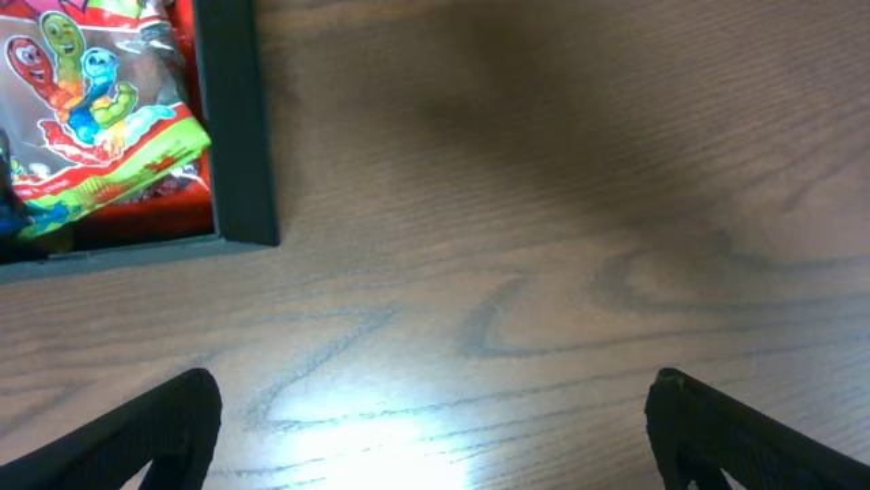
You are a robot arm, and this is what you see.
Only counting the approach direction, the Haribo bag seen at (101, 127) is forward of the fingertip plane by 11.9 centimetres.
The Haribo bag seen at (101, 127) is positioned to the gripper's left.
